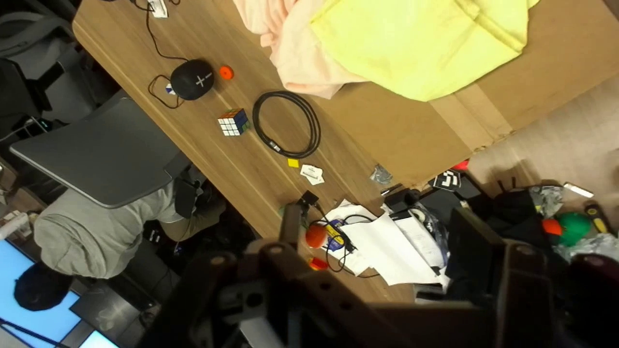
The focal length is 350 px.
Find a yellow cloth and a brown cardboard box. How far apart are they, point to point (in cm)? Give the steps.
Yellow cloth: at (422, 46), depth ~ 44.1 cm
Brown cardboard box: at (420, 136), depth ~ 57.2 cm
Gap in the image plane ~ 10.4 cm
Depth gap = 57.2 - 44.1 = 13.1 cm
Distance = sqrt(gap in the image plane**2 + depth gap**2) = sqrt(10.4**2 + 13.1**2) = 16.7 cm
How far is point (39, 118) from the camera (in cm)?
215.3
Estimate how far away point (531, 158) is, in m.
0.794
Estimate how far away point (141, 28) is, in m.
1.007
